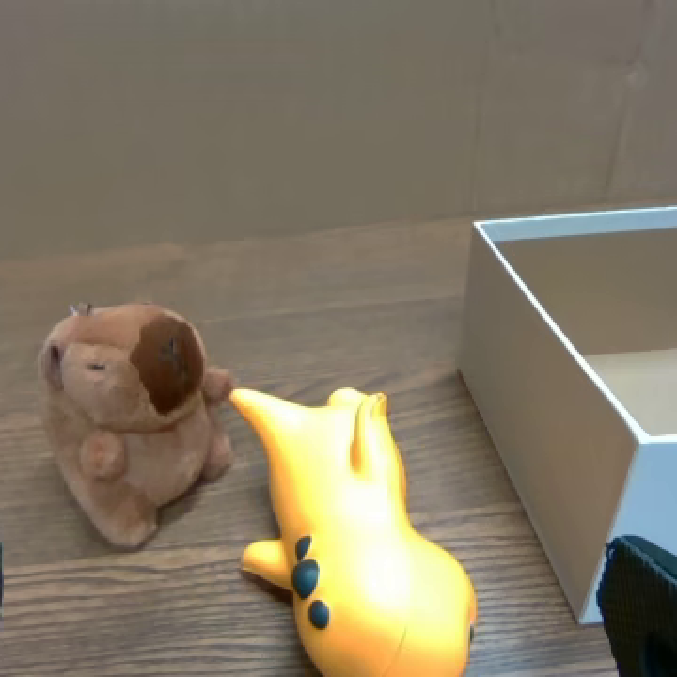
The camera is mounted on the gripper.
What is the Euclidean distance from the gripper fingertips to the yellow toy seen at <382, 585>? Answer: 4.6 inches
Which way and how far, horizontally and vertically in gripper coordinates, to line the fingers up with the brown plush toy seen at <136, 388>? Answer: 2.8 inches left, 2.3 inches down
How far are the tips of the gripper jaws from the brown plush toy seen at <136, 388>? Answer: 7.0 inches
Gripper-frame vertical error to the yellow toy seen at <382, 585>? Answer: 3.5 inches down
